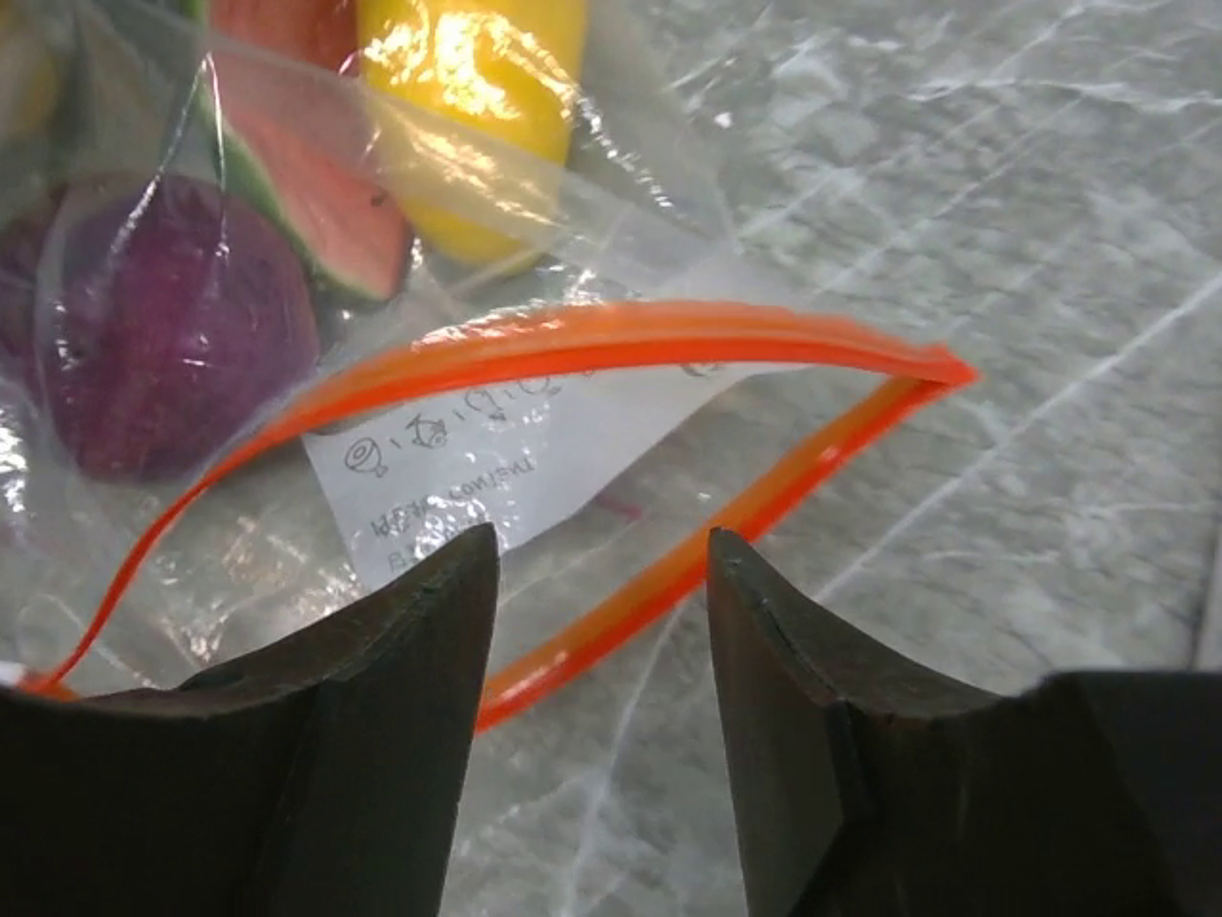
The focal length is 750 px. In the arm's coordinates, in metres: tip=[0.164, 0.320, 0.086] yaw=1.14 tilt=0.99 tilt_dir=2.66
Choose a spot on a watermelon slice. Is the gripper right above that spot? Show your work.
Watermelon slice: at (346, 224)
Going straight down, the gripper lands at: (589, 546)
Error right in the image ≈ -0.070 m
Error up in the image ≈ 0.089 m
Image right, in the arm's axes = (cos(yaw), sin(yaw)) = (cos(1.14), sin(1.14)) = (0.418, 0.909)
Image up, in the arm's axes = (-sin(yaw), cos(yaw)) = (-0.909, 0.418)
Move = error right · image right + error up · image up = -0.070 · (0.418, 0.909) + 0.089 · (-0.909, 0.418) = (-0.110, -0.026) m
Target = tip + move = (0.164, 0.320) + (-0.110, -0.026) = (0.054, 0.294) m
Length of the move = √((-0.110)² + (-0.026)²) = 0.113 m
Lined up (within 0.02 m)? 0.113 ≥ 0.02, so no
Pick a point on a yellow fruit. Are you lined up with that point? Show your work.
Yellow fruit: at (493, 65)
Going straight down, the gripper lands at: (589, 546)
Error right in the image ≈ -0.026 m
Error up in the image ≈ 0.122 m
Image right, in the arm's axes = (cos(yaw), sin(yaw)) = (cos(1.14), sin(1.14)) = (0.418, 0.909)
Image up, in the arm's axes = (-sin(yaw), cos(yaw)) = (-0.909, 0.418)
Move = error right · image right + error up · image up = -0.026 · (0.418, 0.909) + 0.122 · (-0.909, 0.418) = (-0.122, 0.027) m
Target = tip + move = (0.164, 0.320) + (-0.122, 0.027) = (0.042, 0.347) m
Length of the move = √((-0.122)² + 0.027²) = 0.125 m
Lined up (within 0.02 m)? 0.125 ≥ 0.02, so no
